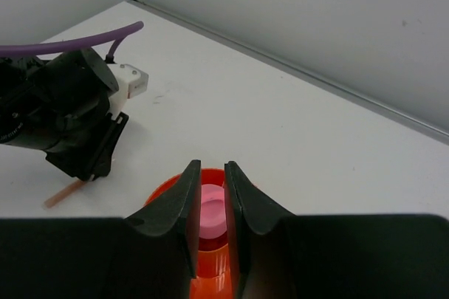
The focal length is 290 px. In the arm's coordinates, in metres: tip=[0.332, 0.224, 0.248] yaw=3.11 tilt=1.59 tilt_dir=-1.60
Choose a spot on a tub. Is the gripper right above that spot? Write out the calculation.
Tub: pixel (213, 263)
Where the gripper would land: (215, 282)
Offset right in the image ≈ -0.002 m
Offset up in the image ≈ 0.008 m
Image right, in the arm's axes = (cos(yaw), sin(yaw)) = (cos(3.11), sin(3.11)) = (-1.000, 0.032)
Image up, in the arm's axes = (-sin(yaw), cos(yaw)) = (-0.032, -1.000)
Move = offset right × image right + offset up × image up = -0.002 × (-1.000, 0.032) + 0.008 × (-0.032, -1.000) = (0.002, -0.008) m
Goal = tip + move = (0.332, 0.224) + (0.002, -0.008) = (0.334, 0.216) m
Length of the move = √(0.002² + (-0.008)²) = 0.008 m
Lined up (within 0.02 m)? 0.008 < 0.02, so yes
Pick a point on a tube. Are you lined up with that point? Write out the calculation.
Tube: pixel (213, 204)
Where the gripper would land: (215, 282)
Offset right in the image ≈ -0.002 m
Offset up in the image ≈ 0.032 m
Image right, in the arm's axes = (cos(yaw), sin(yaw)) = (cos(3.11), sin(3.11)) = (-1.000, 0.032)
Image up, in the arm's axes = (-sin(yaw), cos(yaw)) = (-0.032, -1.000)
Move = offset right × image right + offset up × image up = -0.002 × (-1.000, 0.032) + 0.032 × (-0.032, -1.000) = (0.001, -0.032) m
Goal = tip + move = (0.332, 0.224) + (0.001, -0.032) = (0.333, 0.192) m
Length of the move = √(0.001² + (-0.032)²) = 0.032 m
Lined up (within 0.02 m)? 0.032 ≥ 0.02, so no
